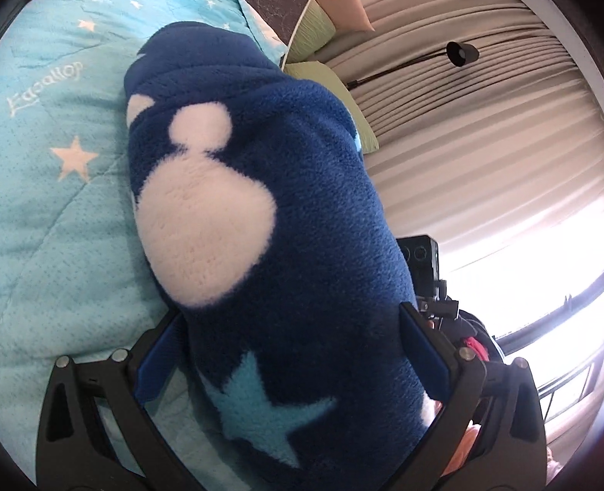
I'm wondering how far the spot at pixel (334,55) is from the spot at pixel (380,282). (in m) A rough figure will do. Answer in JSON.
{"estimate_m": 1.41}
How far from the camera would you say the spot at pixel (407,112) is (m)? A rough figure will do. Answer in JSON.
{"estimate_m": 0.89}
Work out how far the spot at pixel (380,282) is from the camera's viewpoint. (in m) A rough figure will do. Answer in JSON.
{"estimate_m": 0.10}
